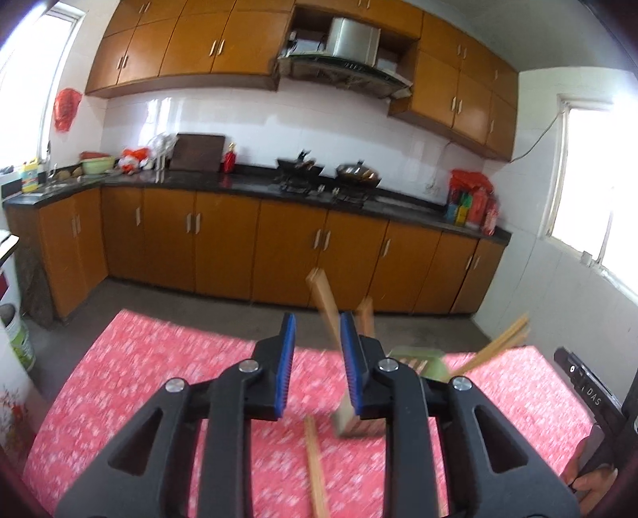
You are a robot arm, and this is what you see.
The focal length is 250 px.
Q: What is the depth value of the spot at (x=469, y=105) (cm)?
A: 133.2 cm
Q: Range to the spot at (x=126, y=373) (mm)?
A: 286 mm
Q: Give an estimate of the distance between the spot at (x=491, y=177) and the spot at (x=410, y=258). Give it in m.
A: 1.329 m
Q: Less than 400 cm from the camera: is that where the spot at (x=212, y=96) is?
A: yes
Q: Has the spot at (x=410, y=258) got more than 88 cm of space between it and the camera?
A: yes
